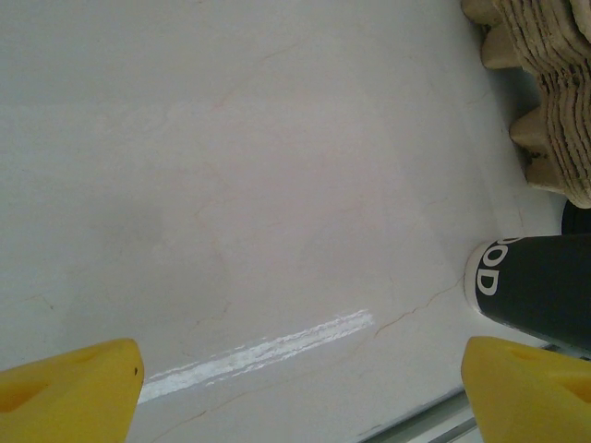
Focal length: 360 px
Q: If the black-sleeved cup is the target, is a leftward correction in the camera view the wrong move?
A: yes
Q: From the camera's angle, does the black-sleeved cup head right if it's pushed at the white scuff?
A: no
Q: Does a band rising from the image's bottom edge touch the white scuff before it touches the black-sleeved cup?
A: yes
